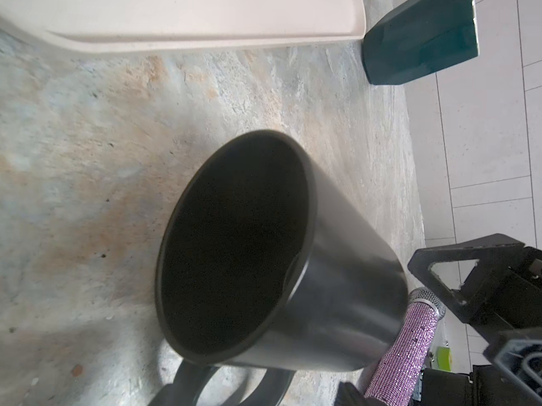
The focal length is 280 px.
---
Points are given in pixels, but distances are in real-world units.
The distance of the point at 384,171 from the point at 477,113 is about 304 millimetres.
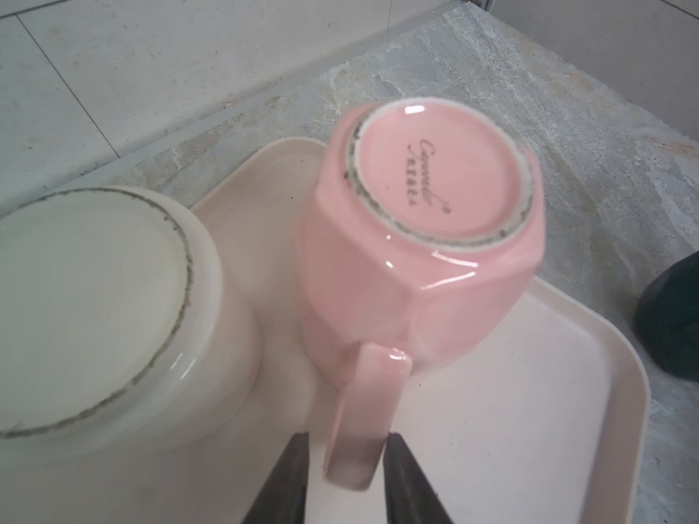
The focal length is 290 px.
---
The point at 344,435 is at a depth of 87 millimetres.
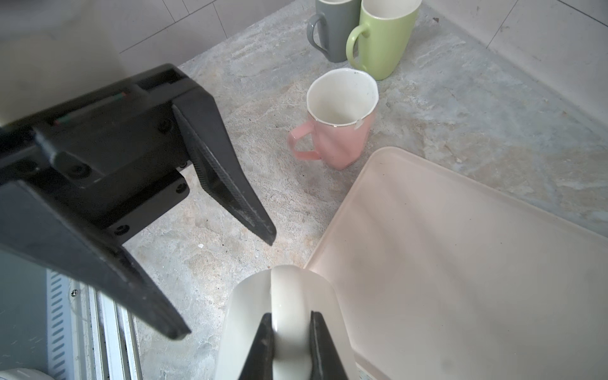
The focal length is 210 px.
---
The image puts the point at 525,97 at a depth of 355 millimetres.
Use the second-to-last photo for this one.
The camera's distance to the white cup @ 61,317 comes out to 77 millimetres.
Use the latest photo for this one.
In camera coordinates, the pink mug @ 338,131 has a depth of 257 millimetres.
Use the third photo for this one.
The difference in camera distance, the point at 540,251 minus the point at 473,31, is -114 millimetres.
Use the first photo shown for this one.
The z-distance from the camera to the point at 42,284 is 87 millimetres.
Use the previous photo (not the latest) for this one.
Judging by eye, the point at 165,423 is 81 millimetres from the camera.
